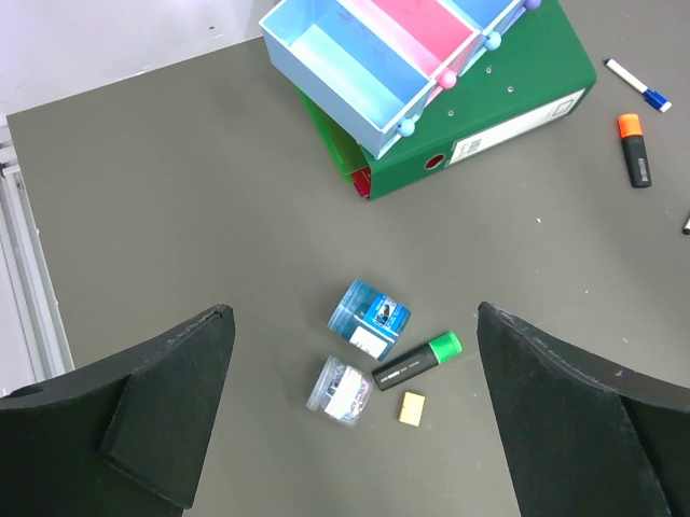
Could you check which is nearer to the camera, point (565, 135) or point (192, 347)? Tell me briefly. Closer: point (192, 347)
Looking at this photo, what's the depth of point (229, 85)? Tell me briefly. Roughly 57.2 cm from the viewpoint.
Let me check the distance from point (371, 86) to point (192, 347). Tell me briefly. Somewhere around 41.5 cm.
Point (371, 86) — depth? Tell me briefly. About 46.3 cm.
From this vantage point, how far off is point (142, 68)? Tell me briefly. 56.4 cm, roughly.
